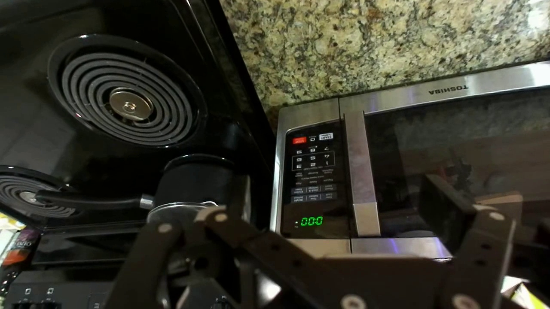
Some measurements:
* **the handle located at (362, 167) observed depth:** 16.1 in
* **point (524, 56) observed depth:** 17.6 in
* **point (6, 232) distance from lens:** 39.9 in
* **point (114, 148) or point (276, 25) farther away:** point (114, 148)
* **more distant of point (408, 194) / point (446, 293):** point (408, 194)
